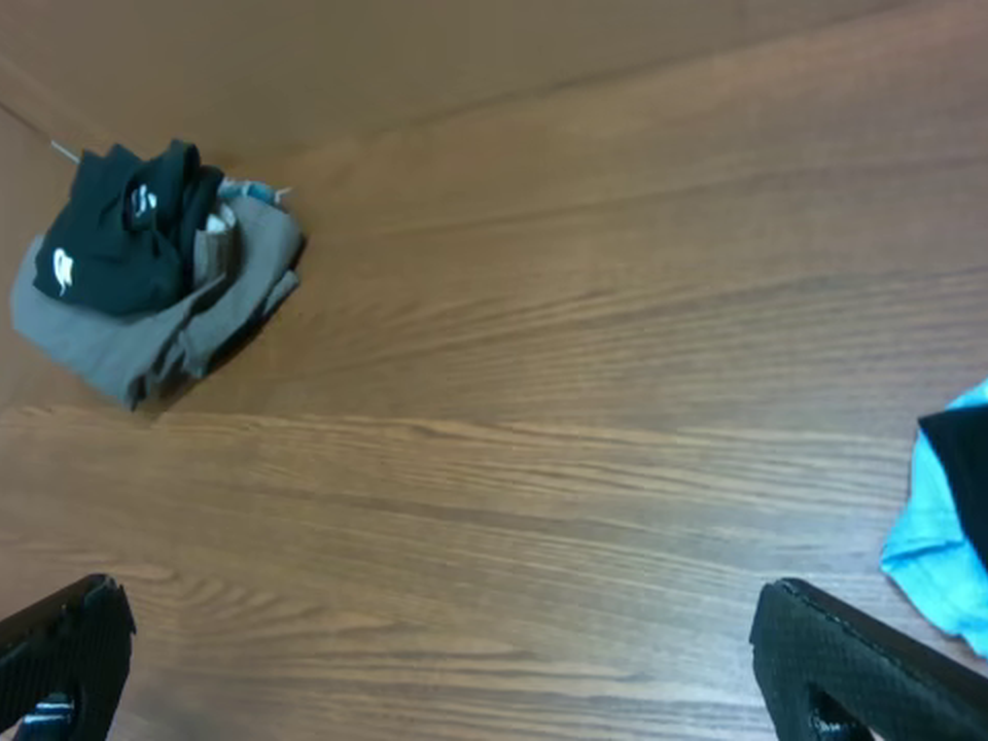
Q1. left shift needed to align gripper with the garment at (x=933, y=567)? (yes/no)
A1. No.

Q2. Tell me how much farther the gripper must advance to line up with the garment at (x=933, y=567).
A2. Roughly 21.0 centimetres.

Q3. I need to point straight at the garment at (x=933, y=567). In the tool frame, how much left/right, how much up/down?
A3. 26.5 centimetres to the right and 17.5 centimetres down.

